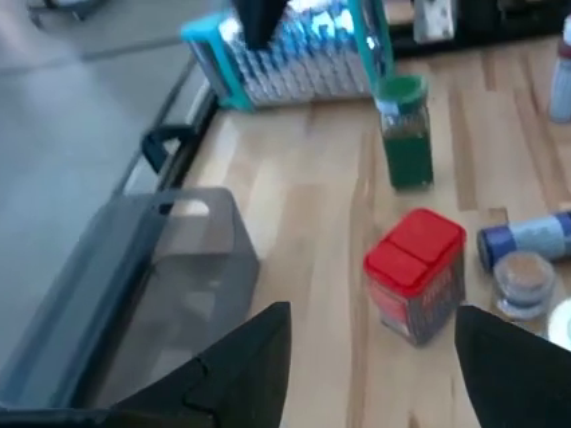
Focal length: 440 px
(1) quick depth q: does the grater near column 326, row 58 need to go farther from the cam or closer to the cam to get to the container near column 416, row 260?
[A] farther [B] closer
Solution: B
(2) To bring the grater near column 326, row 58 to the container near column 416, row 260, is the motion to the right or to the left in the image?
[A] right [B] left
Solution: A
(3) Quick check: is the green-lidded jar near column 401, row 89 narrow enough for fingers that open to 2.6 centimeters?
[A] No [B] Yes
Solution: A
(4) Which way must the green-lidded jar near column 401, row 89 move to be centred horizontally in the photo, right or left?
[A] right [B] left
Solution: B
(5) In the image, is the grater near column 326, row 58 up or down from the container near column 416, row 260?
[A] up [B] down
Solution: A
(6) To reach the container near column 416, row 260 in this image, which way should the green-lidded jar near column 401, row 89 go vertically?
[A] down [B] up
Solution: A
